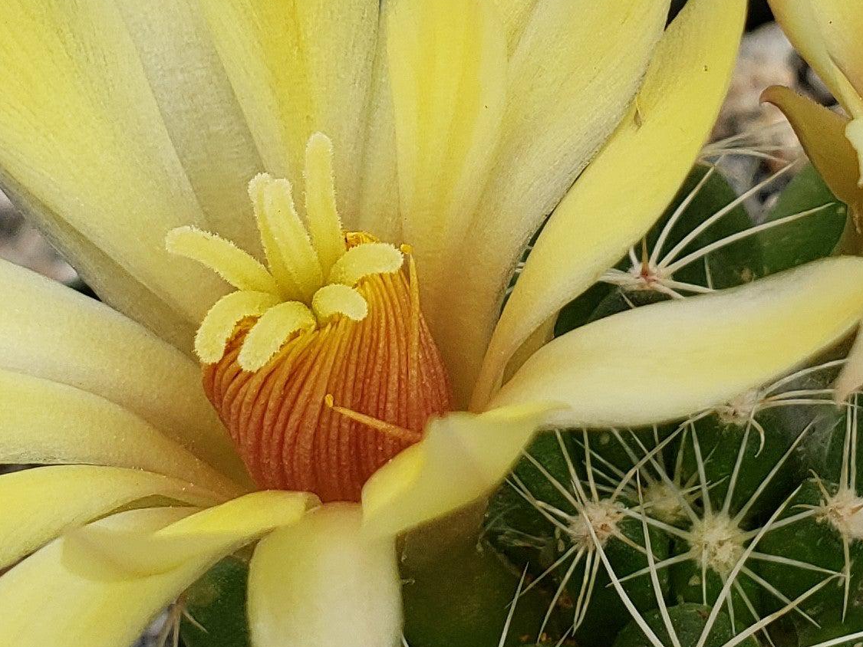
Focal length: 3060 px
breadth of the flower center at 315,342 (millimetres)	9
